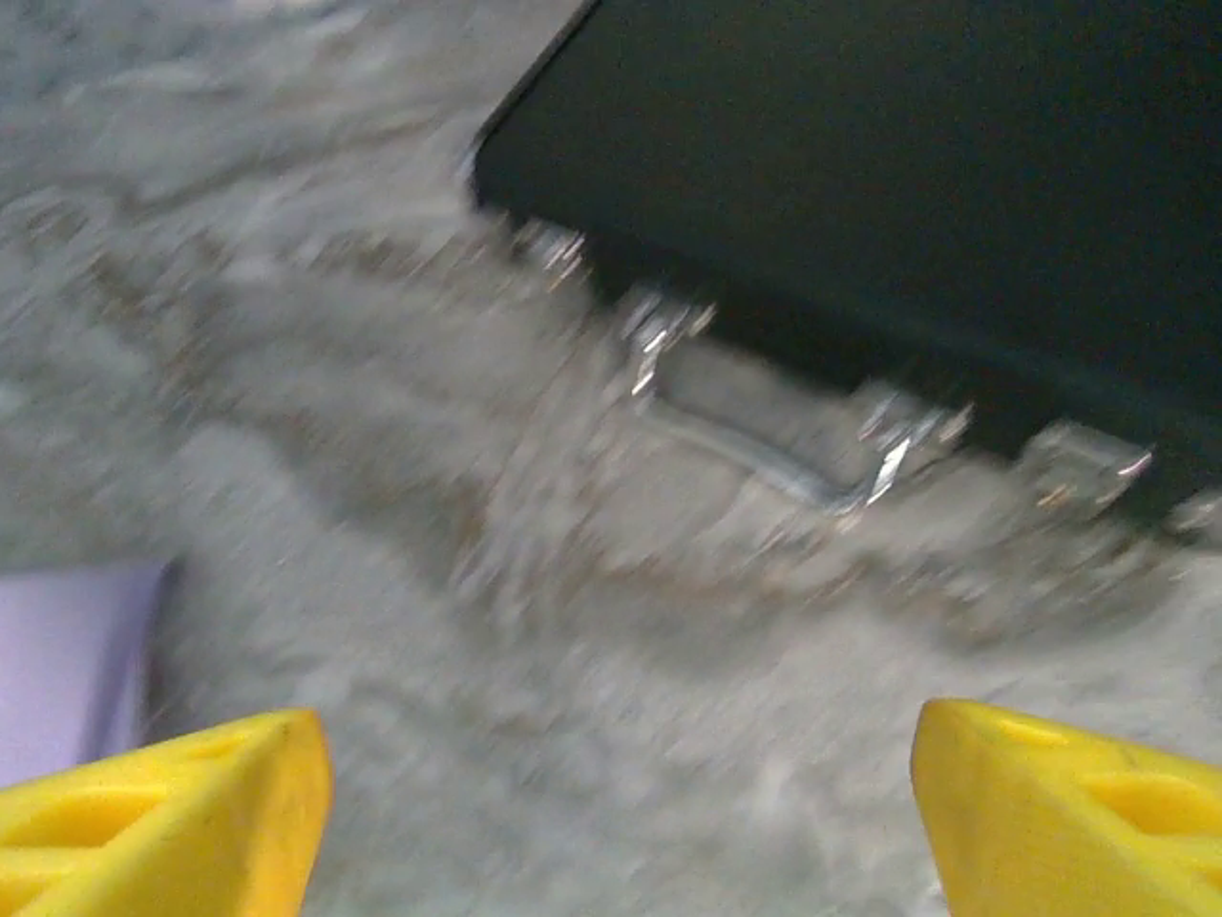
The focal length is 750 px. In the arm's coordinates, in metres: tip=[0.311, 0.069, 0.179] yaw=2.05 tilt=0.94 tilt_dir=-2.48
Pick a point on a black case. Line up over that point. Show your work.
Black case: at (948, 199)
Spot straight below the gripper: (748, 799)
Gap right in the picture ≈ 0.084 m
Gap up in the picture ≈ 0.164 m
Picture right, in the arm's axes = (cos(yaw), sin(yaw)) = (cos(2.05), sin(2.05)) = (-0.461, 0.887)
Picture up, in the arm's axes = (-sin(yaw), cos(yaw)) = (-0.887, -0.461)
Move = gap right · picture right + gap up · picture up = 0.084 · (-0.461, 0.887) + 0.164 · (-0.887, -0.461) = (-0.184, -0.001) m
New position = tip + move = (0.311, 0.069) + (-0.184, -0.001) = (0.127, 0.068) m
Distance to move = √((-0.184)² + (-0.001)²) = 0.184 m
Lined up before moving (within 0.02 m)? 0.184 ≥ 0.02, so no
